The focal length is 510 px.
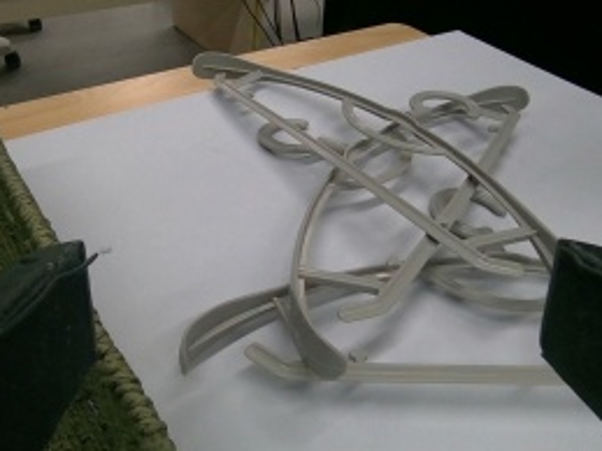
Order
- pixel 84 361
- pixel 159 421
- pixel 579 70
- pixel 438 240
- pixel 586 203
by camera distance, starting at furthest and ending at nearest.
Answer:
pixel 579 70, pixel 586 203, pixel 438 240, pixel 159 421, pixel 84 361

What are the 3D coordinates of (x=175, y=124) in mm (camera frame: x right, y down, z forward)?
(-113, -91, 448)

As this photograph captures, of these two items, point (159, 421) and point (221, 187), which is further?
point (221, 187)

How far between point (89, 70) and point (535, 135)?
62.70 inches

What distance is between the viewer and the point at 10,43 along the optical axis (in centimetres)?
161.4

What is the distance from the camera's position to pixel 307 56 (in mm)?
628

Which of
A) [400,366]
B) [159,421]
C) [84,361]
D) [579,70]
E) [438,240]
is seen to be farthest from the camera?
[579,70]

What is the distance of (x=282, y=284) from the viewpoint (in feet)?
1.054

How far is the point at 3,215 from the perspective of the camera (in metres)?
0.311

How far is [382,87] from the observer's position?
0.551m

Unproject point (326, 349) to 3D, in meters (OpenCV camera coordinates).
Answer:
(0.012, 0.061, 0.246)

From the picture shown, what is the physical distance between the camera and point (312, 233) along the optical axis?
36.2 centimetres

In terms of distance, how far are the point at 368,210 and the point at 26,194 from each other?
0.259m

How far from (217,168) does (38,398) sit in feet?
1.128

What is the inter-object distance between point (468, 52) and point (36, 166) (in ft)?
1.717

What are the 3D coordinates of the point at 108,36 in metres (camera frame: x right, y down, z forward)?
(-0.754, -0.738, 1.922)

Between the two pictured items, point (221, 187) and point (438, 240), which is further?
point (221, 187)

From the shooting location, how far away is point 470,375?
10.58 inches

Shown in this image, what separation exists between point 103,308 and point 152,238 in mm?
64

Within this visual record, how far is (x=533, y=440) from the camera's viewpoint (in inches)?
10.42

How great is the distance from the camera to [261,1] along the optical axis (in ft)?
5.414

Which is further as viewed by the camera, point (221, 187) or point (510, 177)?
point (510, 177)

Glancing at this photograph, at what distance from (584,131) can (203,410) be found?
0.468 m
